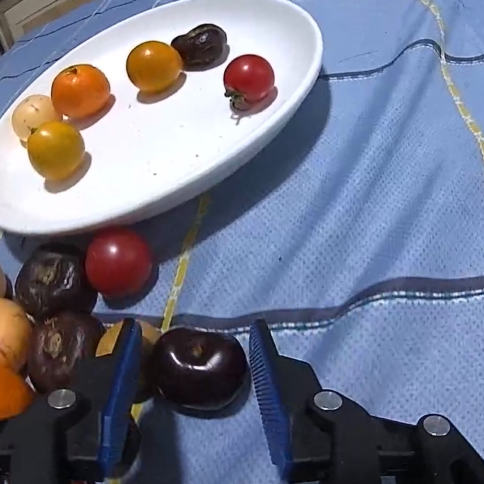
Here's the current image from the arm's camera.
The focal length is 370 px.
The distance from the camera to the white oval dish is twenty-two centimetres.
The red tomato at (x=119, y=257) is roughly three centimetres across.
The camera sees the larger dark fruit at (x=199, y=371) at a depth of eleven centimetres.
